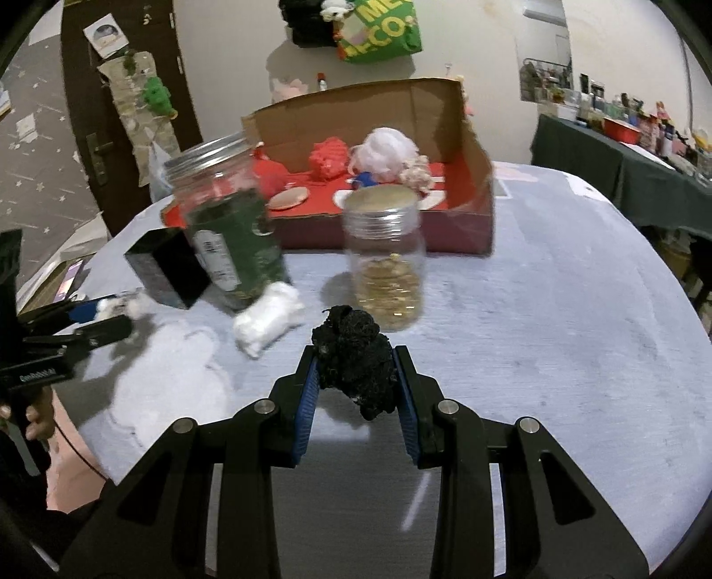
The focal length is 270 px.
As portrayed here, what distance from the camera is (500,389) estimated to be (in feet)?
0.393

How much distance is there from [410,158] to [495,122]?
3.385ft

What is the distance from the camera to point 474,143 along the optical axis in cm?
22.7

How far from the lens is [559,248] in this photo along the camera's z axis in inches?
7.65

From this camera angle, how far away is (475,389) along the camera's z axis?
0.123 meters

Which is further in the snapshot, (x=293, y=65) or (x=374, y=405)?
(x=293, y=65)

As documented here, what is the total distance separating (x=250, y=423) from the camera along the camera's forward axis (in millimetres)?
65

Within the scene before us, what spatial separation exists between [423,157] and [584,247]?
21.5 centimetres

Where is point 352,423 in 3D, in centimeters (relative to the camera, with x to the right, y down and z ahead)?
(-0.1, 6.8, 12.2)

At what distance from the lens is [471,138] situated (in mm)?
248

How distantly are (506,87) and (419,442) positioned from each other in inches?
53.73

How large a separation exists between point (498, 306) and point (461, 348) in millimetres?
43

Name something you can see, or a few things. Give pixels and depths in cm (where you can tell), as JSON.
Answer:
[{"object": "cardboard box", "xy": [472, 187]}, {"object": "tall green-filled jar", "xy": [232, 241], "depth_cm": 15.2}, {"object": "pale mesh puff", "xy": [387, 149]}, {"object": "loose white plush", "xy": [269, 319], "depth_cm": 16.3}, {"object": "black fuzzy scrunchie", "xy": [356, 361], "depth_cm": 10.3}]

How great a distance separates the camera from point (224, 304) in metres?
0.211

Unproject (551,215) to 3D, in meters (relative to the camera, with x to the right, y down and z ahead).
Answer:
(0.217, -0.075, 0.237)

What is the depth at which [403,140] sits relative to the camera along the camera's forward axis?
0.329 m

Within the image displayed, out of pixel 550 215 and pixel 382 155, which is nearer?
pixel 550 215

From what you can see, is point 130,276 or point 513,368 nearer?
point 513,368
